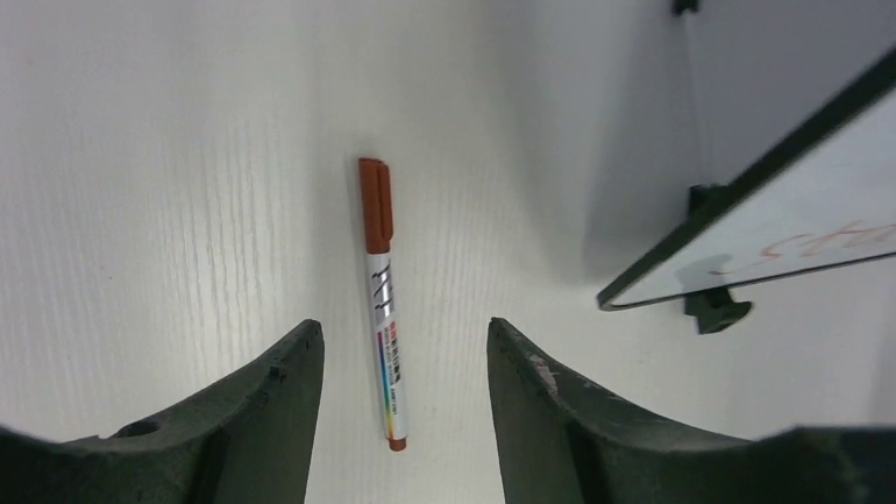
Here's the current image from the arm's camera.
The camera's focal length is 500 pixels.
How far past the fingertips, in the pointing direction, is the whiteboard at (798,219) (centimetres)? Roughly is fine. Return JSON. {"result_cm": 3}
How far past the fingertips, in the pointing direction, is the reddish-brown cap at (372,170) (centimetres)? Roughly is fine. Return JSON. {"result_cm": 9}
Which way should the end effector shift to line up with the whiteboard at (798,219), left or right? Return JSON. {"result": "right"}
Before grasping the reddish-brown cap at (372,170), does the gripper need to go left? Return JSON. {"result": true}
